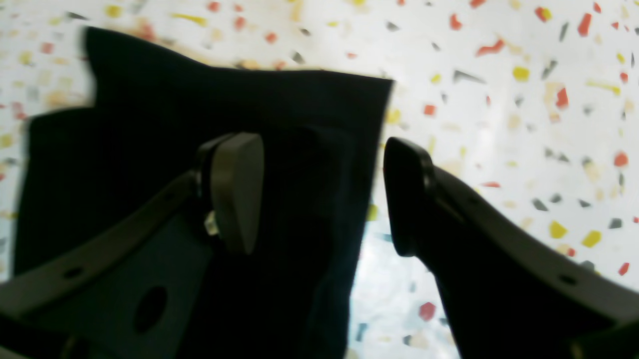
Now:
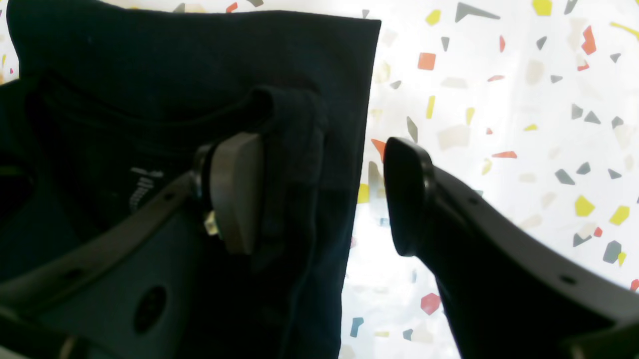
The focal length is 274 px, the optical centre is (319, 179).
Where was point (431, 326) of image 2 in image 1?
[427, 333]
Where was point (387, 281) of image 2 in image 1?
[390, 290]
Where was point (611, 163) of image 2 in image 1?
[581, 194]
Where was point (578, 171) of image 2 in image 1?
[551, 200]
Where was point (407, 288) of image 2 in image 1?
[406, 297]
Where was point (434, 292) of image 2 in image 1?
[431, 299]
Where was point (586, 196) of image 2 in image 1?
[558, 221]
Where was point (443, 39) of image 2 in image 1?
[443, 95]
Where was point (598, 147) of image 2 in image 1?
[568, 184]
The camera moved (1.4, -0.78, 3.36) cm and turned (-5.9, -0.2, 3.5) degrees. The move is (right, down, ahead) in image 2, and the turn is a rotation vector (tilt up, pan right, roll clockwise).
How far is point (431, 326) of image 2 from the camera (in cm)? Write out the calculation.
Same point in image 1: (427, 333)
Lens distortion: small
Without the rotation = (427, 333) rotated by (5.9, 0.2, -3.5) degrees = (431, 292)
Parallax in y = 292 - 326 = -34 px
Pixels from centre = 292 - 179 = 113 px
Depth = (focal length · move down - pixels from centre · move ahead) / parallax = (274 · (-0.78) - 113 · 3.36) / (-34) = (-213.72 - 379.68) / (-34) = -593.4 / (-34) = 17.5 cm
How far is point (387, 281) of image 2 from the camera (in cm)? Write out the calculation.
Same point in image 1: (390, 290)
Lens distortion: small
Without the rotation = (390, 290) rotated by (5.9, 0.2, -3.5) degrees = (394, 254)
Parallax in y = 254 - 281 = -27 px
Pixels from centre = 254 - 179 = 75 px
Depth = (focal length · move down - pixels from centre · move ahead) / parallax = (274 · (-0.78) - 75 · 3.36) / (-27) = (-213.72 - 252) / (-27) = -465.72 / (-27) = 17.2 cm
